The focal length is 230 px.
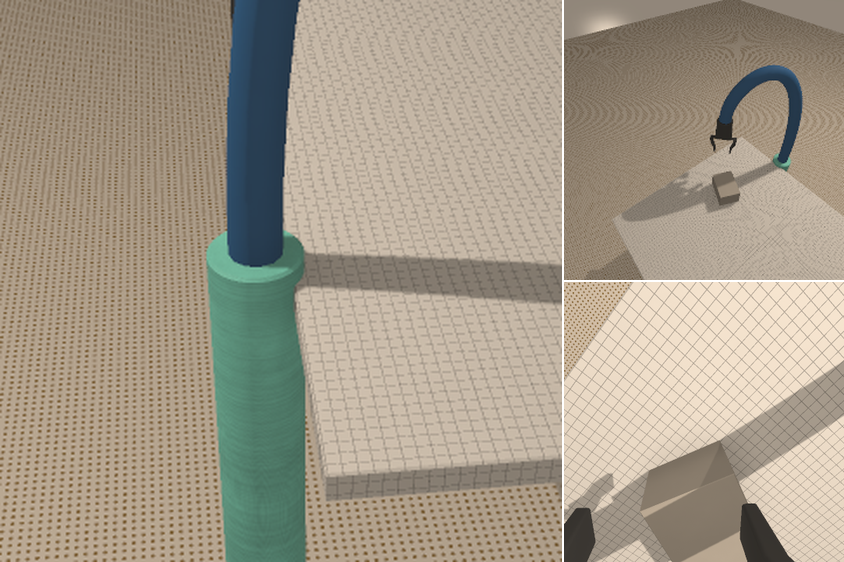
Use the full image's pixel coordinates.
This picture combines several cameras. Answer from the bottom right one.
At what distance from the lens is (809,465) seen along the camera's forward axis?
0.296 metres

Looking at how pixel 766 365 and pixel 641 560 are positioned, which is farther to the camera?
pixel 641 560

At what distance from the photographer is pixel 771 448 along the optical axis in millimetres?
283

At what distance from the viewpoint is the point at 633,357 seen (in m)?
0.233

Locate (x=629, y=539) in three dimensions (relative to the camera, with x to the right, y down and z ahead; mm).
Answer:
(-102, 160, 305)

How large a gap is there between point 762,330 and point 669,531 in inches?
8.47

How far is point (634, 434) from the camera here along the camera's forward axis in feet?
0.850

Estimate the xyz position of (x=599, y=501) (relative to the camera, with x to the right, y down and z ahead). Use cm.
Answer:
(-13.3, 10.1, 28.2)

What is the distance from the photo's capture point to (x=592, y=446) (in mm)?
258

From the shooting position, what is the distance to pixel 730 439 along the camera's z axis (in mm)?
274

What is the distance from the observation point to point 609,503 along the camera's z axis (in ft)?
0.932

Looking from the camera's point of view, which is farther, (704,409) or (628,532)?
(628,532)

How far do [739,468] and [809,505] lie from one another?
0.111 meters

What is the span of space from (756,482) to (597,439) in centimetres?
19.9

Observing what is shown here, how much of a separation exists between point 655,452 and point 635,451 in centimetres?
2.4

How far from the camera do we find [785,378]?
25.8cm
